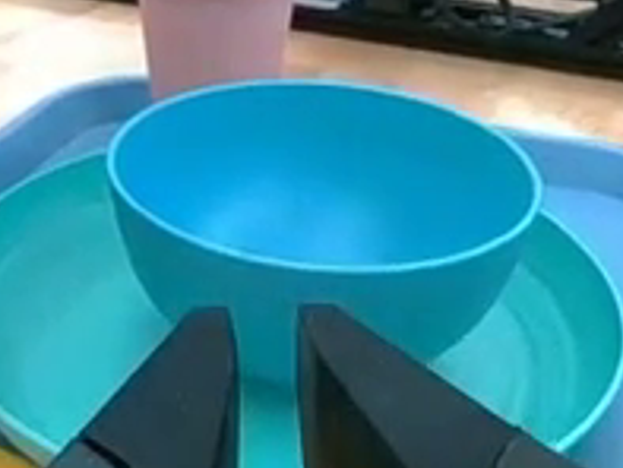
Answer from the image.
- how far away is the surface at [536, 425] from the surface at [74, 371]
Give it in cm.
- around 16.5 cm
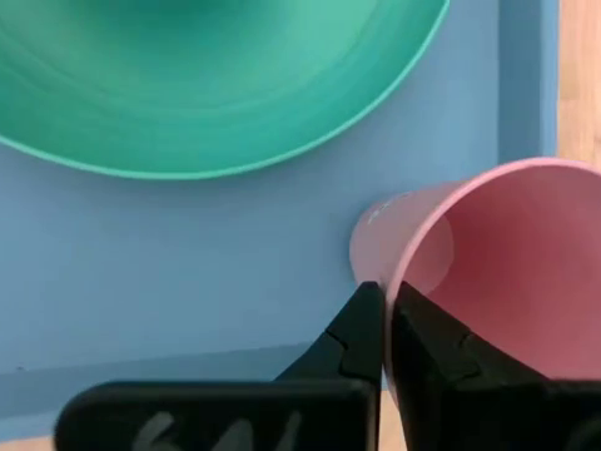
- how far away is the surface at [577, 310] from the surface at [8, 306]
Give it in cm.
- around 22.3 cm
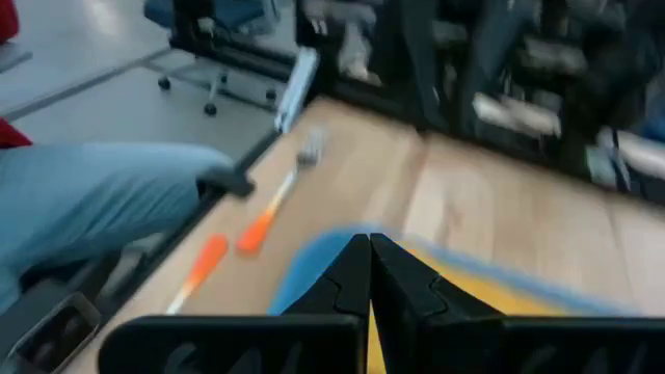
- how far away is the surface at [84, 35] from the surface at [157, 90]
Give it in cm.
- around 86.4 cm
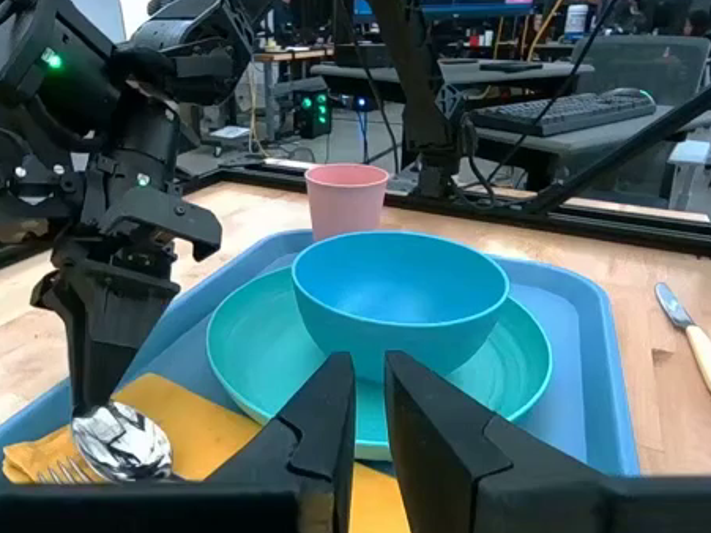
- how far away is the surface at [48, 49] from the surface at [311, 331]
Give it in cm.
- around 22.1 cm
